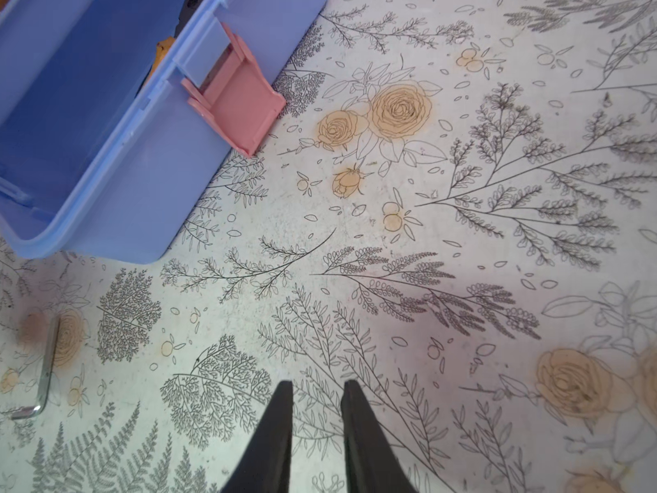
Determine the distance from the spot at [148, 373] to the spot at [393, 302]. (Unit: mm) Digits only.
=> 164
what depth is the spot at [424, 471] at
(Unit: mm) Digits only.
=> 132
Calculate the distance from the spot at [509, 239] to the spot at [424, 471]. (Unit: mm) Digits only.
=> 113
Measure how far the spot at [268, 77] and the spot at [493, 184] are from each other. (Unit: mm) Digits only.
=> 165
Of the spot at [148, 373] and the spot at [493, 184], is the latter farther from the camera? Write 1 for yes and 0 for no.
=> 0
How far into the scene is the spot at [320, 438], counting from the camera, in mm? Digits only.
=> 145
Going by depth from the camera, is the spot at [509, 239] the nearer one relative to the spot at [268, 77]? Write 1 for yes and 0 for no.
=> 1
